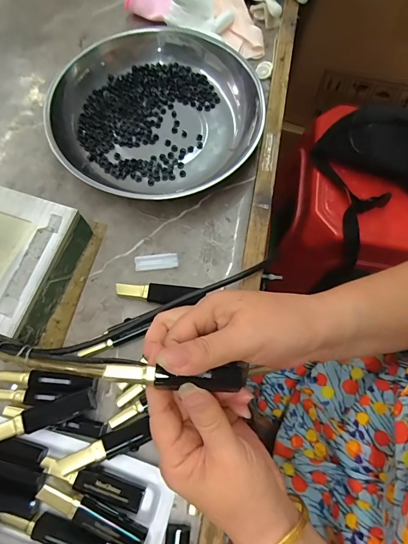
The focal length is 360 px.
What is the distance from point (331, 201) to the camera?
57.5cm

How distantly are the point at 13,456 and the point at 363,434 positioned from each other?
280mm

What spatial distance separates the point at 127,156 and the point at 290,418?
0.319 meters

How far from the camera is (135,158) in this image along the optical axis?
39.5cm

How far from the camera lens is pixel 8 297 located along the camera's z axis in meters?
0.292

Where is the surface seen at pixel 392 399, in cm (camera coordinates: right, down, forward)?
(15.9, 10.8, 30.5)

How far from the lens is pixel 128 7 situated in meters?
0.460

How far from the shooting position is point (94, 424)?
0.291 m

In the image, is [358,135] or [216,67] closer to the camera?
[216,67]

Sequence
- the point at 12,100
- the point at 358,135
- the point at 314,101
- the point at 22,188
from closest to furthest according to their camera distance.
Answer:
the point at 22,188 → the point at 12,100 → the point at 358,135 → the point at 314,101

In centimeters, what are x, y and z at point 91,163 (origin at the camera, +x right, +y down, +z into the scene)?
(-12.2, -11.8, 39.2)

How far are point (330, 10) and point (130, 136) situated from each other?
428 millimetres

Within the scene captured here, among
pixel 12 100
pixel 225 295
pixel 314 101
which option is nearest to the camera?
pixel 225 295

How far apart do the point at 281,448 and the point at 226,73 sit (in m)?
0.383

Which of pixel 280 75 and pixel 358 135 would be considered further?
pixel 358 135

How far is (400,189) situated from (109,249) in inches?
19.27

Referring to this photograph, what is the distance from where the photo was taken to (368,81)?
0.671 meters

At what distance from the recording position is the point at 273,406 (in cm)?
37.2

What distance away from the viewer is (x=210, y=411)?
0.719 feet

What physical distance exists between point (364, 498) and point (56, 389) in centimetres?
25.9

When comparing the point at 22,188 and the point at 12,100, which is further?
the point at 12,100

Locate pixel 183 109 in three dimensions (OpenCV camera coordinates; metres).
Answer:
(-0.024, -0.192, 0.423)

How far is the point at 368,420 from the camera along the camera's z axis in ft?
0.989
